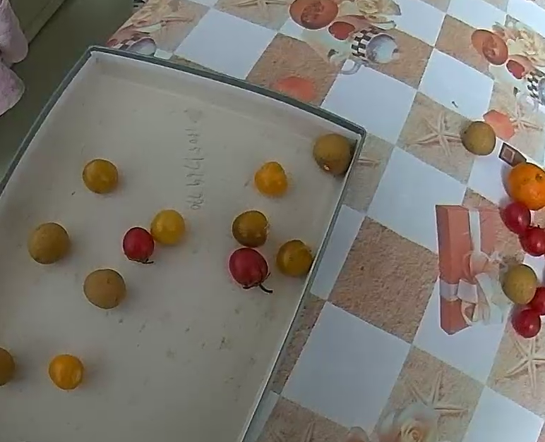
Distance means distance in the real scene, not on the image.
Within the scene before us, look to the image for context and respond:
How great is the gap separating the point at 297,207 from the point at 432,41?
0.228m

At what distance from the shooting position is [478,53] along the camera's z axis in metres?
0.371

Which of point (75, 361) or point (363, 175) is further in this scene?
point (363, 175)

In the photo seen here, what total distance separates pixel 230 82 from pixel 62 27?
593mm

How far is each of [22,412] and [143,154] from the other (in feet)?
0.637

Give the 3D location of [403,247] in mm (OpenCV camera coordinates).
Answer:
(90, 15, 290)

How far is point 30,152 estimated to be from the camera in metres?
0.268

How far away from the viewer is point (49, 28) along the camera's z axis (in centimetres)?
65.4

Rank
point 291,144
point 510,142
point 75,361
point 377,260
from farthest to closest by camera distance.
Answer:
point 510,142, point 291,144, point 377,260, point 75,361

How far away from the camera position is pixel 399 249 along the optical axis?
0.290 meters

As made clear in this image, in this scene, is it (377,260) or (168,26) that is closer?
(377,260)

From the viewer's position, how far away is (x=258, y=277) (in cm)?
25.6

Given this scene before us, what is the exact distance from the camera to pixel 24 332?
24.6 centimetres

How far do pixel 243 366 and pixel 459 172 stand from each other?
21.9 cm

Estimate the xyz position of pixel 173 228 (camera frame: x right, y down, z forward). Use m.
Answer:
(-0.060, 0.003, 0.261)

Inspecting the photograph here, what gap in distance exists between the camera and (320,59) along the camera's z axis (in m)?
0.348

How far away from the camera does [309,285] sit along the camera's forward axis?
0.803 ft
